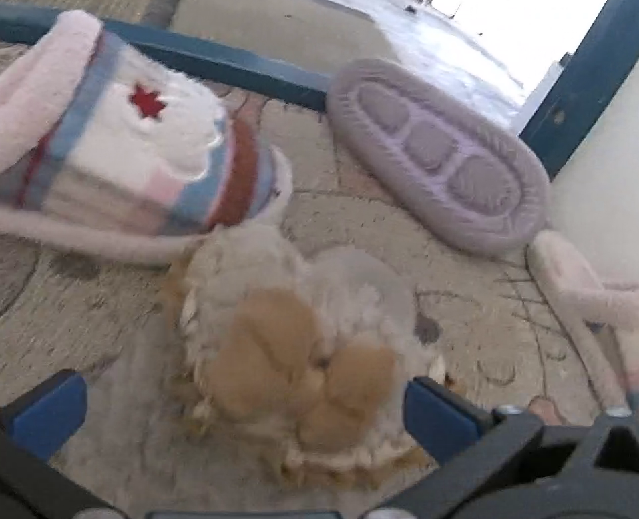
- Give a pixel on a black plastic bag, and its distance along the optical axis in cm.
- I can't tell, because I don't see any black plastic bag.
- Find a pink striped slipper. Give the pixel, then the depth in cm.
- (81, 142), 21.9 centimeters
